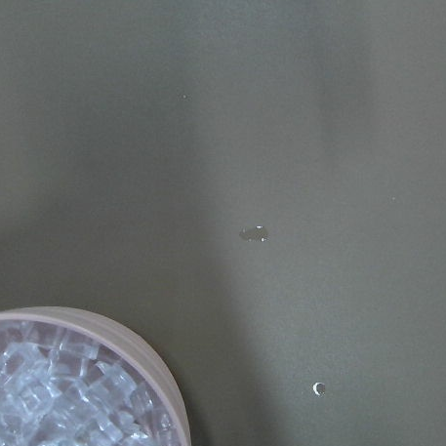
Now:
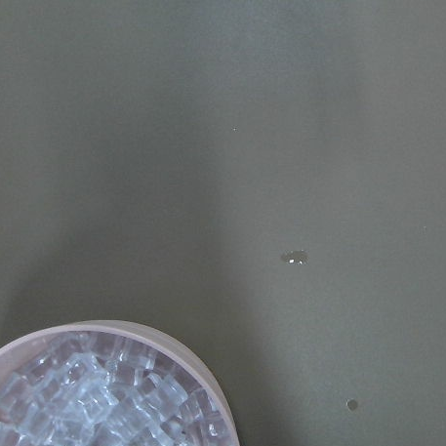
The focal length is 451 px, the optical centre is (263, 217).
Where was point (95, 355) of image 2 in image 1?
[36, 345]
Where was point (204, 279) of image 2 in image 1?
[158, 260]
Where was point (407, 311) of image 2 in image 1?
[376, 289]
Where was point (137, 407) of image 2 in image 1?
[83, 398]
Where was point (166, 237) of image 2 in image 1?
[115, 215]
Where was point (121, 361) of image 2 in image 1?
[62, 351]
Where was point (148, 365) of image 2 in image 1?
[91, 355]
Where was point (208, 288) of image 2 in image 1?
[162, 269]
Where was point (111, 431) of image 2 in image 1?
[57, 424]
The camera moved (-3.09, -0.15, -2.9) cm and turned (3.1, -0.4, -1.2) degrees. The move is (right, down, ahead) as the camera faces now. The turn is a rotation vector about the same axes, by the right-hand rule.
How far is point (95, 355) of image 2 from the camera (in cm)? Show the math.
In image 1: (36, 345)
Lens distortion: small
Corrected for the turn = (36, 345) rotated by (-3.1, 0.4, 1.2) degrees = (33, 366)
Shift in x = 33 - 95 = -62 px
Pixels from centre = 33 - 263 = -230 px
Depth = (focal length × move right - pixels from centre × move ahead) / shift = (451 × (-3.09) - (-230) × (-2.9)) / (-62) = (-1393.59 - 667) / (-62) = -2060.59 / (-62) = 33.2 cm
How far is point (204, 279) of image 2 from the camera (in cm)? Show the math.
In image 1: (158, 260)
Lens distortion: small
Corrected for the turn = (158, 260) rotated by (-3.1, 0.4, 1.2) degrees = (160, 282)
Shift in x = 160 - 204 = -44 px
Pixels from centre = 160 - 263 = -103 px
Depth = (focal length × move right - pixels from centre × move ahead) / shift = (451 × (-3.09) - (-103) × (-2.9)) / (-44) = (-1393.59 - 298.7) / (-44) = -1692.29 / (-44) = 38.5 cm
